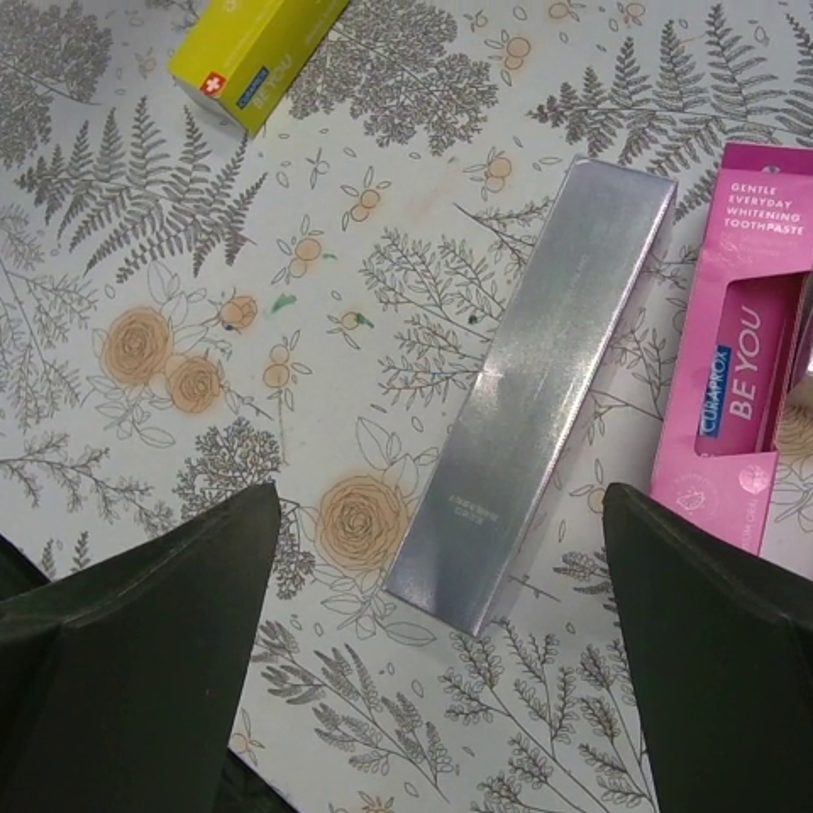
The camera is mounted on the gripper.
1. If the goal is to get the silver box at x=610, y=215 nearer the photo's vertical midline, should I tap its left or right side? Answer in JSON.
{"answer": "right"}
2. Which way, left or right, is the correct direction to pan the camera to centre the silver box at x=610, y=215? Answer in JSON.
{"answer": "right"}
